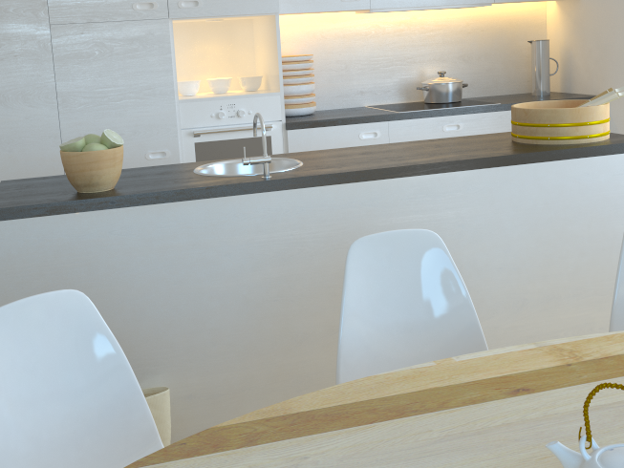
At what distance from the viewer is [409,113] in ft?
15.8

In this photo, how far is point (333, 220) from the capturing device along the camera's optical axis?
2892mm

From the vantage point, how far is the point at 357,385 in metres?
1.70

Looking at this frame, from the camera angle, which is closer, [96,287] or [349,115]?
[96,287]

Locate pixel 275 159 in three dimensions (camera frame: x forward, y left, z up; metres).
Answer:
(3.27, 0.14, 0.29)

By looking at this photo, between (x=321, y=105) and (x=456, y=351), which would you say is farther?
(x=321, y=105)

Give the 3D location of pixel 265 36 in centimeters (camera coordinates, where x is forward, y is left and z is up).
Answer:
(478, 27, 113)

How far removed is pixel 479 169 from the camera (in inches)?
119

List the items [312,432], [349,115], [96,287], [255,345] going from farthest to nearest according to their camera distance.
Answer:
[349,115], [255,345], [96,287], [312,432]

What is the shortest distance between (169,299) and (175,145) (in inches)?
72.7

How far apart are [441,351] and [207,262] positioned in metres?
0.91

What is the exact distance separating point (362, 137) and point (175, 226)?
2.22m

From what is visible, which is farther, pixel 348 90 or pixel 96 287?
pixel 348 90

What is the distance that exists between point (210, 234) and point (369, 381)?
1.19 metres

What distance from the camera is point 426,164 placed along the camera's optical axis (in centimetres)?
295

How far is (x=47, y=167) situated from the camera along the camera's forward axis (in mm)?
4309

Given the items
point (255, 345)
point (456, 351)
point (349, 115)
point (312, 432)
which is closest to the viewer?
point (312, 432)

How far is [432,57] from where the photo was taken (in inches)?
214

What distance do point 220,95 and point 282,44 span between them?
689 mm

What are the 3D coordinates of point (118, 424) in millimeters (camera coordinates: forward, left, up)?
(1908, 428, -420)

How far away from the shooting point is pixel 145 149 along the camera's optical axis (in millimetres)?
4435

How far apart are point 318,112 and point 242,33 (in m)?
0.67

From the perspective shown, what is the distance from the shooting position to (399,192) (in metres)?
2.94
